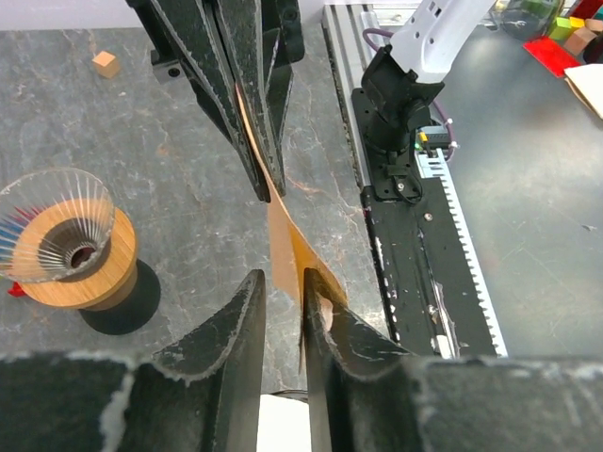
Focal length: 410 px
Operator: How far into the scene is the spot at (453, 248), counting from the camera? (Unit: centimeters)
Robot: 53.5 centimeters.
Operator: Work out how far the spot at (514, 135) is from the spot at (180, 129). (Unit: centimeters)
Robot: 50.6 centimeters.
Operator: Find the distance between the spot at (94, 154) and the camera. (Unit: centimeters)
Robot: 55.0 centimeters.
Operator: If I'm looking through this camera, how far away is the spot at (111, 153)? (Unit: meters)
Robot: 0.554 meters.
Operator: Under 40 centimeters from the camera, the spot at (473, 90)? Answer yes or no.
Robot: No.
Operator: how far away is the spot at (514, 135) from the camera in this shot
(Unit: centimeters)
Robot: 63.5 centimeters.
